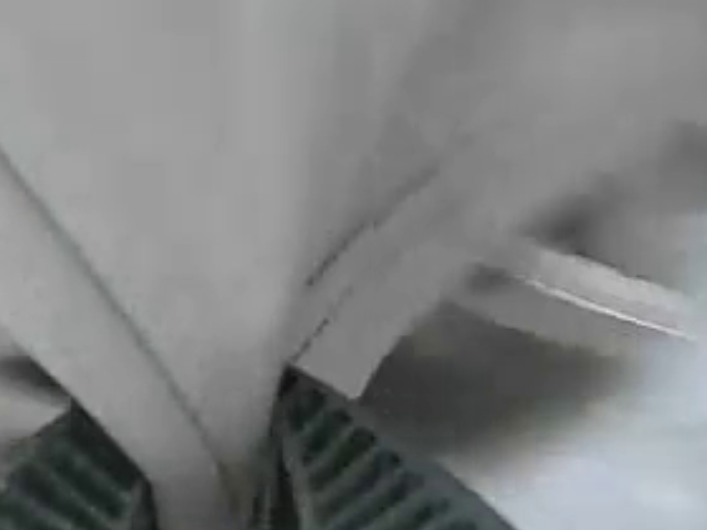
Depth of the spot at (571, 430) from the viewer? 0.225 m
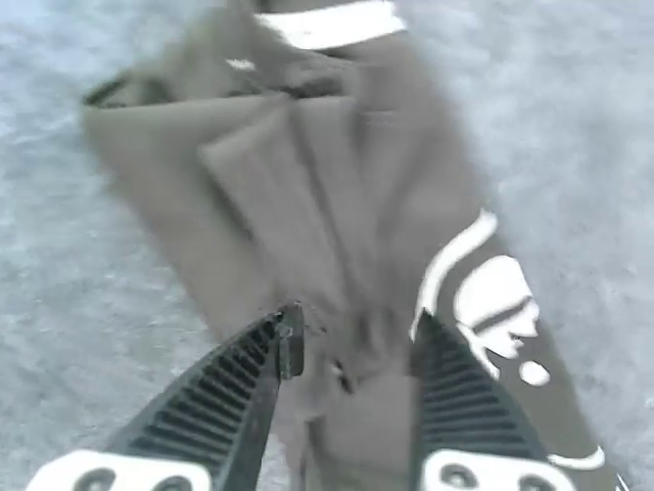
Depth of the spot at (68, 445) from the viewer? 0.213 m
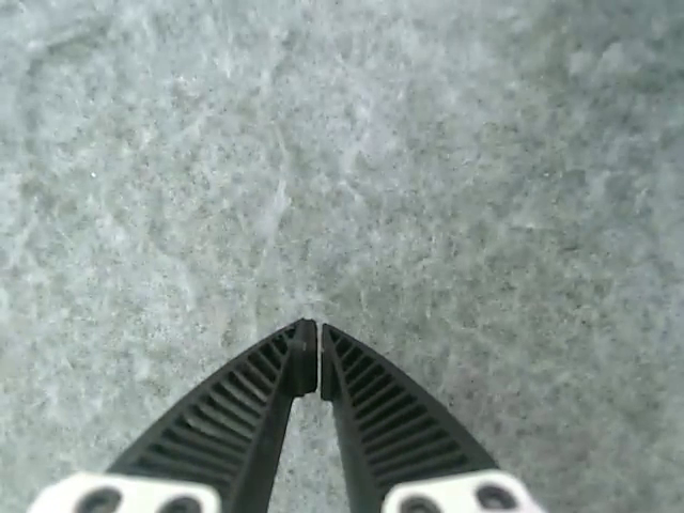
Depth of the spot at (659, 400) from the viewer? 0.120 m
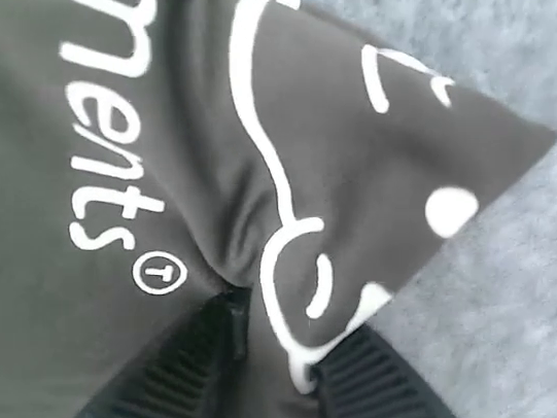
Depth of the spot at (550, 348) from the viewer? 0.165 m
